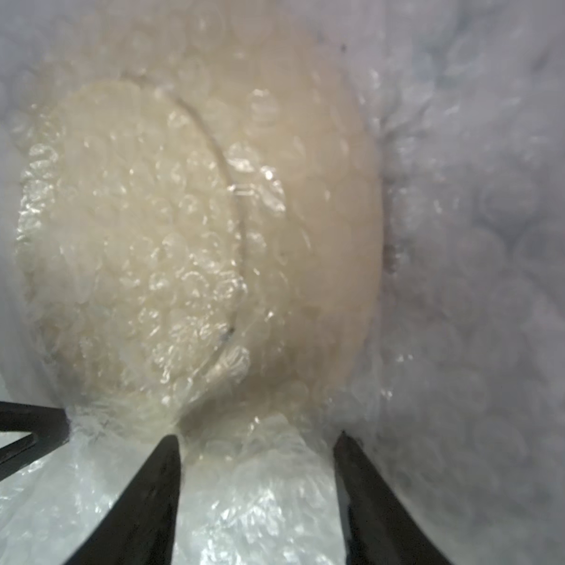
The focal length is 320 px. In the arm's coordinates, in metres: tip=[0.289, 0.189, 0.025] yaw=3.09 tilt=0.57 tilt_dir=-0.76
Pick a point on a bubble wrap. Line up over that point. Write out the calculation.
Bubble wrap: pixel (493, 245)
Where the gripper would land: (275, 435)
Offset right in the image: about 0.056 m
Offset up in the image: about 0.060 m
Image right, in the arm's axes = (cos(yaw), sin(yaw)) = (cos(3.09), sin(3.09)) = (-0.999, 0.052)
Image up, in the arm's axes = (-sin(yaw), cos(yaw)) = (-0.052, -0.999)
Move = offset right * image right + offset up * image up = 0.056 * (-0.999, 0.052) + 0.060 * (-0.052, -0.999) = (-0.059, -0.057) m
Goal = tip + move = (0.289, 0.189) + (-0.059, -0.057) = (0.230, 0.132) m
Distance to move = sqrt((-0.059)^2 + (-0.057)^2) = 0.082 m
Lined up already (within 0.02 m)? 0.082 >= 0.02, so no
